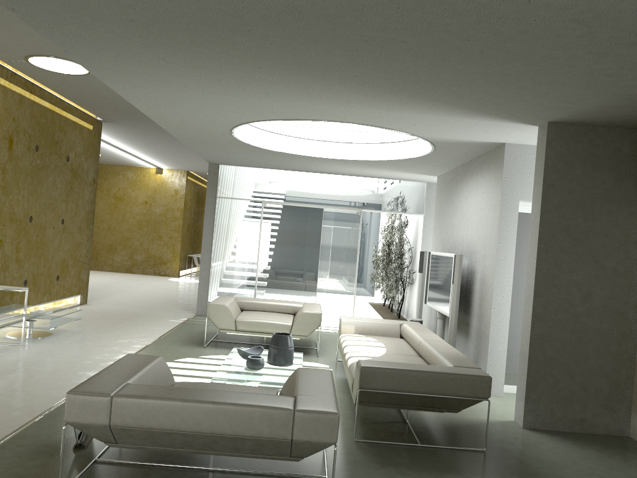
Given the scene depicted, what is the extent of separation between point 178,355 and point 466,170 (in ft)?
14.3

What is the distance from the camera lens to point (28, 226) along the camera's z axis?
771cm

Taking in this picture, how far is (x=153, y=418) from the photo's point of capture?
2.95 metres

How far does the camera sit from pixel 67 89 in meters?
7.70

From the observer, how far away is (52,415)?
418 centimetres

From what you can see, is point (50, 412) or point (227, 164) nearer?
point (50, 412)

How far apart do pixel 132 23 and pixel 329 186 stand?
21.8 ft

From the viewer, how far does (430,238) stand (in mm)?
9870

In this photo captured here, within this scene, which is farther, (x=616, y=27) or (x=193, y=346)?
(x=193, y=346)

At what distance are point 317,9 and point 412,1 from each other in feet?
1.65

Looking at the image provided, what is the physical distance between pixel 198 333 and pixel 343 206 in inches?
136

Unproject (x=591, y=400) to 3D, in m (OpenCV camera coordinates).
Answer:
(2.40, 1.42, 4.85)

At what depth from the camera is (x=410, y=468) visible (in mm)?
3739

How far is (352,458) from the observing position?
3.84 metres

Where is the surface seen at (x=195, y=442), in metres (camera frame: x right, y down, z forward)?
(-0.68, 1.12, 3.04)

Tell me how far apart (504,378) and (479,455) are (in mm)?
2136

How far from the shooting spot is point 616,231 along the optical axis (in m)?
4.86

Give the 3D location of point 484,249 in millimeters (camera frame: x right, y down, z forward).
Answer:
(1895, 124, 6306)

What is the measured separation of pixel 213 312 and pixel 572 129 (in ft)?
15.2

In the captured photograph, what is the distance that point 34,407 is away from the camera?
14.1ft

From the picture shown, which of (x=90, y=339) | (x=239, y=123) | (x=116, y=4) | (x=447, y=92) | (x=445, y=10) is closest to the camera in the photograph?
(x=445, y=10)

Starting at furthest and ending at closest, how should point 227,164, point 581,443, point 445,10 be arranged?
point 227,164, point 581,443, point 445,10

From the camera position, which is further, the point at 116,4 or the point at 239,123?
the point at 239,123
